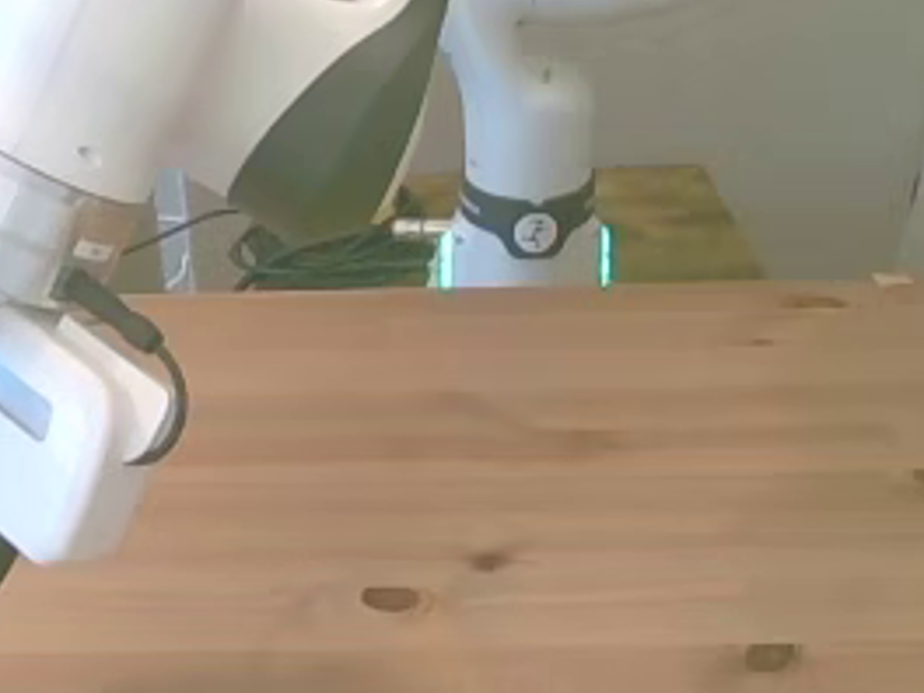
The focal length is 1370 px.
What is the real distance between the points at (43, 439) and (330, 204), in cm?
15.7
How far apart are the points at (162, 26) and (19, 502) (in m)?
0.17
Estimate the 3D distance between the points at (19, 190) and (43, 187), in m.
0.008
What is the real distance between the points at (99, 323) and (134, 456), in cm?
5.0
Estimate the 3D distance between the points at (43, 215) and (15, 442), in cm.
8.3
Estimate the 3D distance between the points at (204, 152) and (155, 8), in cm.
10.4
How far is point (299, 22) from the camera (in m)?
0.55
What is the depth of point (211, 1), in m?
0.47
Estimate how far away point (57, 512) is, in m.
0.48
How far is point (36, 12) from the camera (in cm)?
45.8
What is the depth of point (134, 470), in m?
0.50
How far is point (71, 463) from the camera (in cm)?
48.1
